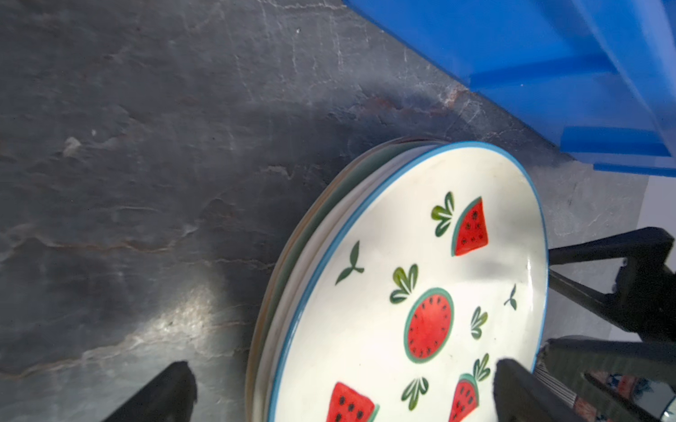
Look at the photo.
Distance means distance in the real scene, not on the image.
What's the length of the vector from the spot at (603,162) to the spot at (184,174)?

Close to 38 cm.

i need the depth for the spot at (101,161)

Estimated at 10 cm.

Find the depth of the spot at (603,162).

The depth is 31 cm.

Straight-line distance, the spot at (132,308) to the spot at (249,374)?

Straight line: 5 cm.

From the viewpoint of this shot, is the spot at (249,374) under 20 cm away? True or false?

true

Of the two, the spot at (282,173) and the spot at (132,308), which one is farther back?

My answer is the spot at (282,173).

